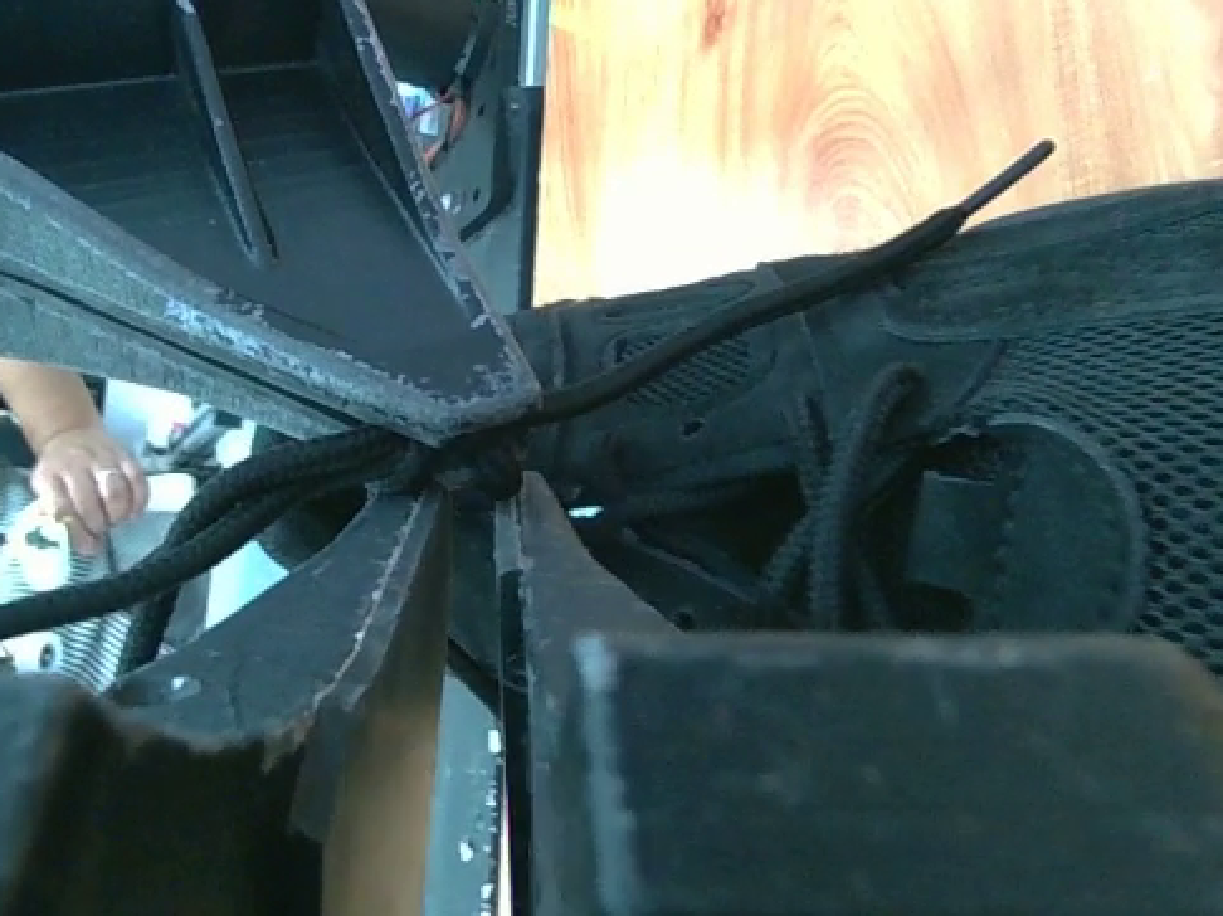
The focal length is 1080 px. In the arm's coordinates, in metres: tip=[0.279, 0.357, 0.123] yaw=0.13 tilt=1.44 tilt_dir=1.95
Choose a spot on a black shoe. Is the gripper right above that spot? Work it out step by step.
Black shoe: at (1196, 418)
Where the gripper would land: (643, 506)
Gap right in the image ≈ 0.072 m
Gap up in the image ≈ -0.006 m, ignoring height (the point only appears above the landing spot because of the viewpoint)
Image right, in the arm's axes = (cos(yaw), sin(yaw)) = (cos(0.13), sin(0.13)) = (0.992, 0.130)
Image up, in the arm's axes = (-sin(yaw), cos(yaw)) = (-0.130, 0.992)
Move = gap right × image right + gap up × image up = 0.072 × (0.992, 0.130) + (-0.006) × (-0.130, 0.992) = (0.072, 0.003) m
New position = tip + move = (0.279, 0.357) + (0.072, 0.003) = (0.351, 0.360) m
Distance to move = √(0.072² + 0.003²) = 0.072 m
Lined up (within 0.02 m)? 0.072 ≥ 0.02, so no
